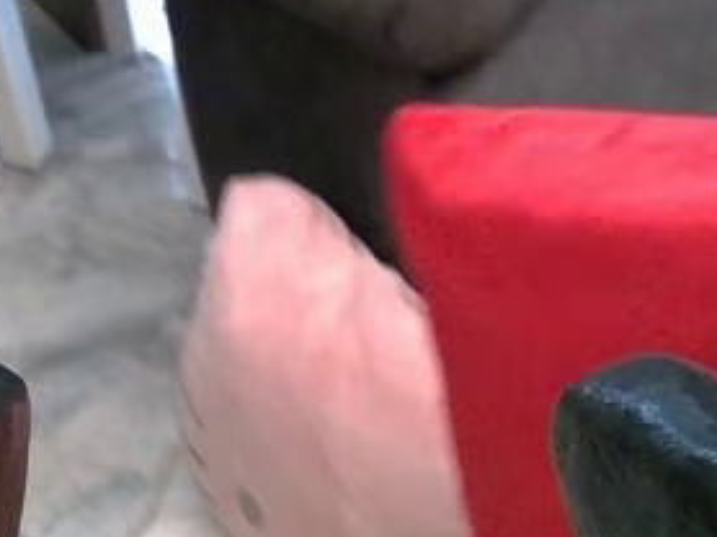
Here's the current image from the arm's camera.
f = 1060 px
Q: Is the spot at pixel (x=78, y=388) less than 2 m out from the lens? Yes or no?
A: Yes.
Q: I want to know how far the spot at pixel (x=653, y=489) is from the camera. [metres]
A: 0.083
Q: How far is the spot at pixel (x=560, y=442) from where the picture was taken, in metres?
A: 0.106
